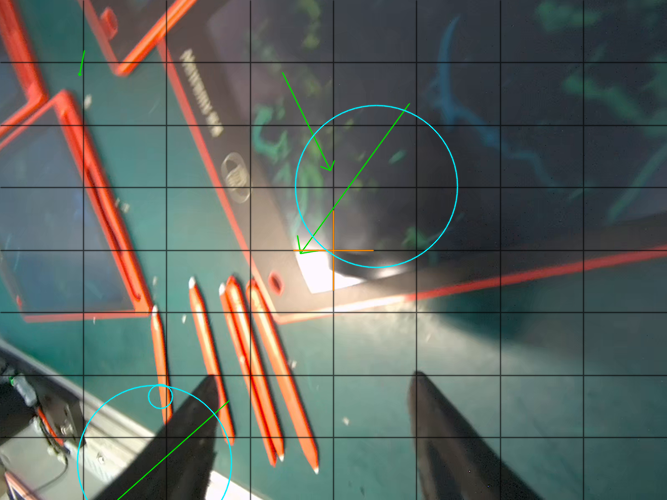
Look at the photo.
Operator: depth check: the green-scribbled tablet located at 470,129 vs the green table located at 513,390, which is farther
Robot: the green table
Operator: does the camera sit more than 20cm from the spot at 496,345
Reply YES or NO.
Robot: NO
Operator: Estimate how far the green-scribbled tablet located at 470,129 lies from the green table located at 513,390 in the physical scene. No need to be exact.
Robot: roughly 10cm
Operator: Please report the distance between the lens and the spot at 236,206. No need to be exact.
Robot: roughly 14cm
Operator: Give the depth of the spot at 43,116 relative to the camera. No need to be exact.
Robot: roughly 17cm
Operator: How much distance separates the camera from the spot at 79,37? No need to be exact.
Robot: roughly 14cm
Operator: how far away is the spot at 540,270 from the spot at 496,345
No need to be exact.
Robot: roughly 3cm
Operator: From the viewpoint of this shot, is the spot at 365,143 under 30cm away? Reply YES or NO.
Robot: YES
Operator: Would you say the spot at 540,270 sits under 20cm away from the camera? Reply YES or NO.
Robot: YES
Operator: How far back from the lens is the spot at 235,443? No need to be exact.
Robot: roughly 21cm
